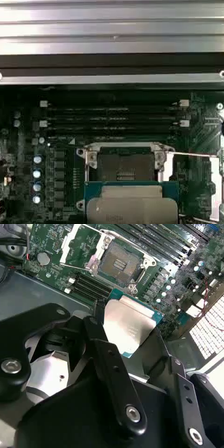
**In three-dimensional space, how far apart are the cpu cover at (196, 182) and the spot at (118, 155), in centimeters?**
The segment joining the cpu cover at (196, 182) and the spot at (118, 155) has a length of 8.5 centimeters.

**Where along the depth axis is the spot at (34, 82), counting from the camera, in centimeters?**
In this image, the depth of the spot at (34, 82) is roughly 19.8 centimeters.

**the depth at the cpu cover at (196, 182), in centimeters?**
The distance between the lens and the cpu cover at (196, 182) is 34.2 centimeters.

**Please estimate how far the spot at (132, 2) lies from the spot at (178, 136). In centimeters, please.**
Between the spot at (132, 2) and the spot at (178, 136), the distance is 16.3 centimeters.

